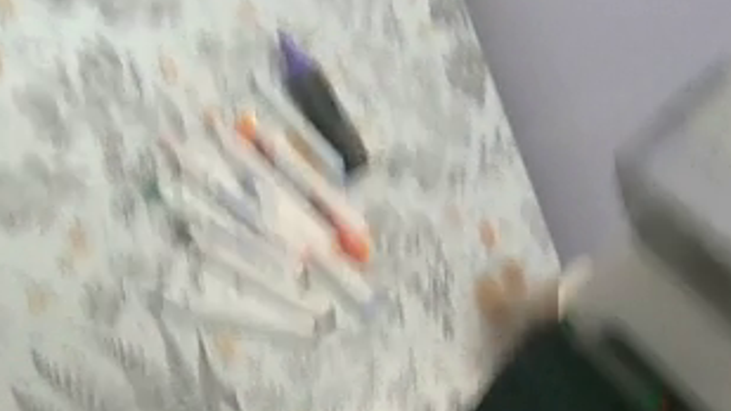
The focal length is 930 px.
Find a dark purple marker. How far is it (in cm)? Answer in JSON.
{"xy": [308, 88], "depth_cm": 56.6}
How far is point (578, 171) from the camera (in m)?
0.752
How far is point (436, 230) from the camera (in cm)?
63.3
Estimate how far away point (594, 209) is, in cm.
74.8
